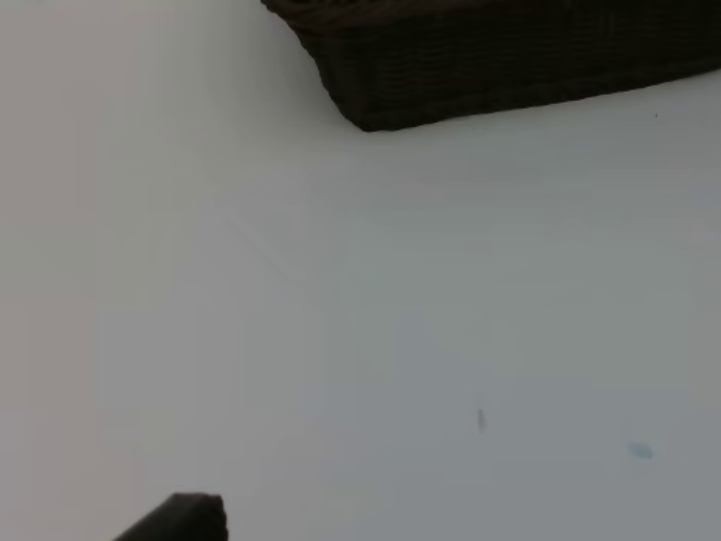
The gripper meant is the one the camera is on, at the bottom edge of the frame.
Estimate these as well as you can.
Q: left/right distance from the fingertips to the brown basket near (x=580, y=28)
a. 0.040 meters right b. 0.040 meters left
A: a
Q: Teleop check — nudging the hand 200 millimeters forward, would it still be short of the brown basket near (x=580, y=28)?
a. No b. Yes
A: b
